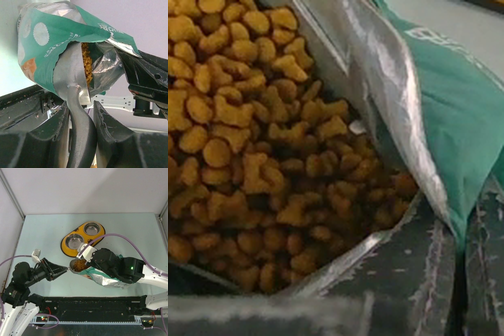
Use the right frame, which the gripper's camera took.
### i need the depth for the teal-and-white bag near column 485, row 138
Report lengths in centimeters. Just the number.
12.4

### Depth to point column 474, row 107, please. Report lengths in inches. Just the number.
5.1

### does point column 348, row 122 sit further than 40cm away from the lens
No.

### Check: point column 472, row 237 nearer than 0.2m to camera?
Yes.

